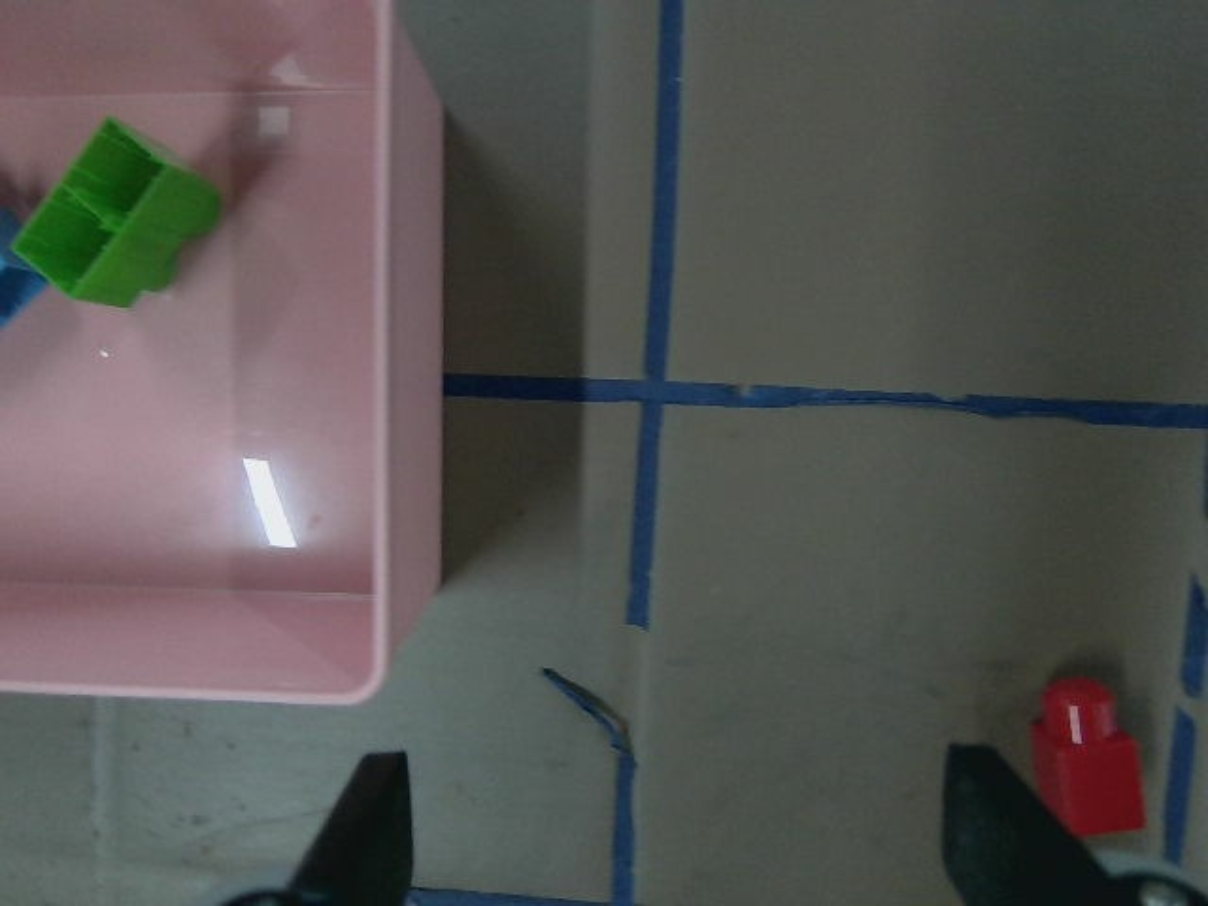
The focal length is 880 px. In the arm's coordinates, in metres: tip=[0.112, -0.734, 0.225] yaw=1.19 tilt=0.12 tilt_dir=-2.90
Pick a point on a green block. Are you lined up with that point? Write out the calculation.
Green block: at (106, 234)
Where the gripper would land: (672, 575)
Error right in the picture ≈ -0.226 m
Error up in the picture ≈ 0.147 m
Picture right, in the arm's axes = (cos(yaw), sin(yaw)) = (cos(1.19), sin(1.19)) = (0.372, 0.928)
Picture up, in the arm's axes = (-sin(yaw), cos(yaw)) = (-0.928, 0.372)
Move = error right × picture right + error up × picture up = -0.226 × (0.372, 0.928) + 0.147 × (-0.928, 0.372) = (-0.220, -0.155) m
Goal = tip + move = (0.112, -0.734) + (-0.220, -0.155) = (-0.108, -0.889) m
Distance to move = √((-0.220)² + (-0.155)²) = 0.269 m
Lined up (within 0.02 m)? 0.269 ≥ 0.02, so no
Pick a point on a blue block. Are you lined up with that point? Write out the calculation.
Blue block: at (23, 282)
Where the gripper would land: (672, 575)
Error right in the picture ≈ -0.281 m
Error up in the picture ≈ 0.134 m
Picture right, in the arm's axes = (cos(yaw), sin(yaw)) = (cos(1.19), sin(1.19)) = (0.372, 0.928)
Picture up, in the arm's axes = (-sin(yaw), cos(yaw)) = (-0.928, 0.372)
Move = error right × picture right + error up × picture up = -0.281 × (0.372, 0.928) + 0.134 × (-0.928, 0.372) = (-0.229, -0.211) m
Goal = tip + move = (0.112, -0.734) + (-0.229, -0.211) = (-0.117, -0.945) m
Distance to move = √((-0.229)² + (-0.211)²) = 0.311 m
Lined up (within 0.02 m)? 0.311 ≥ 0.02, so no
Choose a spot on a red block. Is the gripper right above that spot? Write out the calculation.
Red block: at (1088, 763)
Where the gripper would land: (672, 575)
Error right in the picture ≈ 0.164 m
Error up in the picture ≈ -0.073 m
Picture right, in the arm's axes = (cos(yaw), sin(yaw)) = (cos(1.19), sin(1.19)) = (0.372, 0.928)
Picture up, in the arm's axes = (-sin(yaw), cos(yaw)) = (-0.928, 0.372)
Move = error right × picture right + error up × picture up = 0.164 × (0.372, 0.928) + (-0.073) × (-0.928, 0.372) = (0.129, 0.125) m
Goal = tip + move = (0.112, -0.734) + (0.129, 0.125) = (0.241, -0.609) m
Distance to move = √(0.129² + 0.125²) = 0.180 m
Lined up (within 0.02 m)? 0.180 ≥ 0.02, so no
